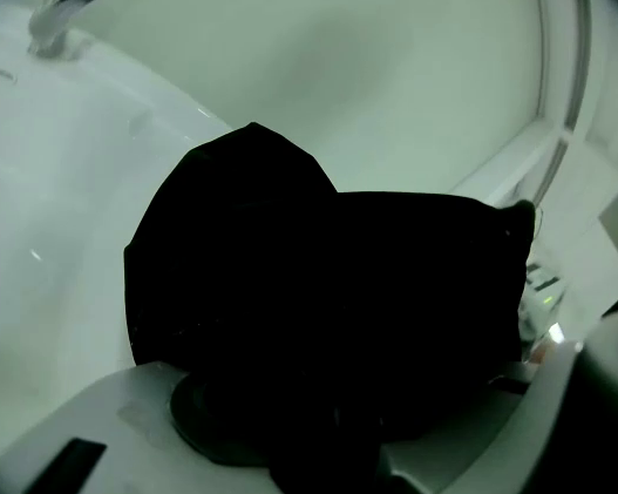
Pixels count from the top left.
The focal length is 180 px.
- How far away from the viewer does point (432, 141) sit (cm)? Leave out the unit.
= 56.6
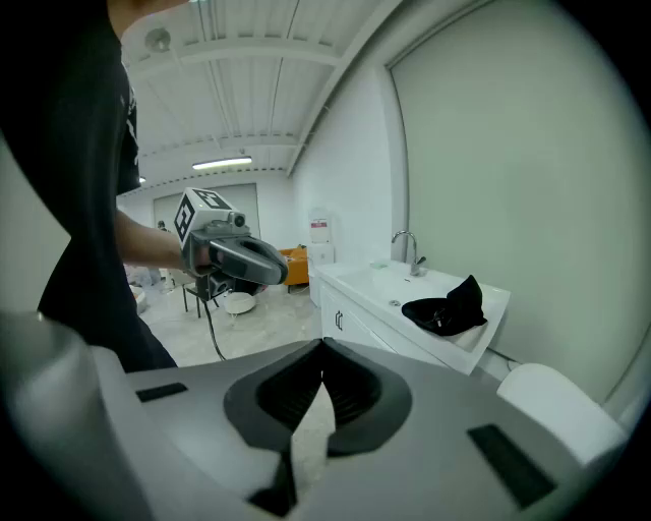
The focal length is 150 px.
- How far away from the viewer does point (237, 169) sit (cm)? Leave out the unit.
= 346.8
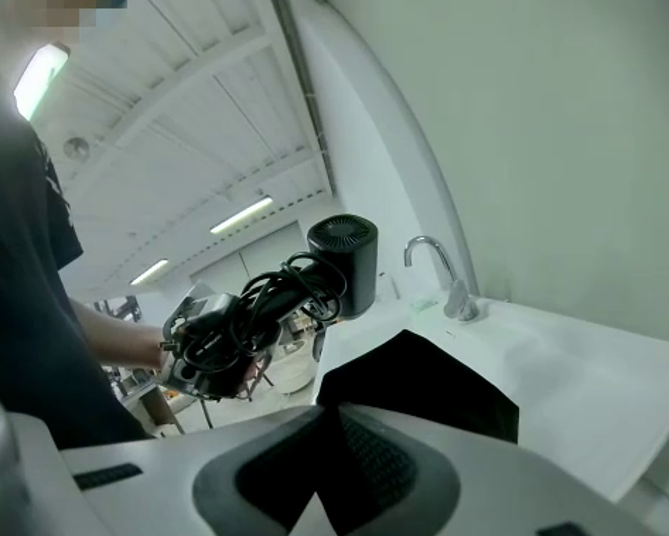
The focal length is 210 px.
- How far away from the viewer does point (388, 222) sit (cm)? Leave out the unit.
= 121.8
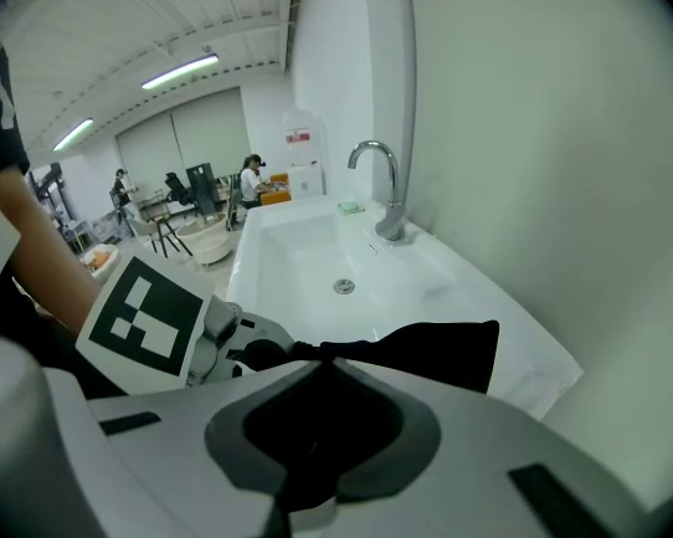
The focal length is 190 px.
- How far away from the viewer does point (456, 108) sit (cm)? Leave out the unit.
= 36.2
